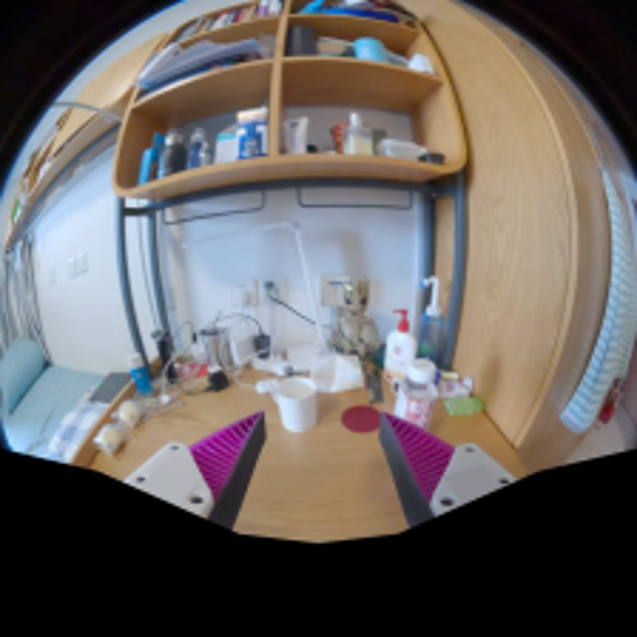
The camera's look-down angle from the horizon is 21 deg.
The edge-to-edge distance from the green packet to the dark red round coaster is 15.4 cm.
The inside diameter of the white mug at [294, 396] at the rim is 7.2 cm.
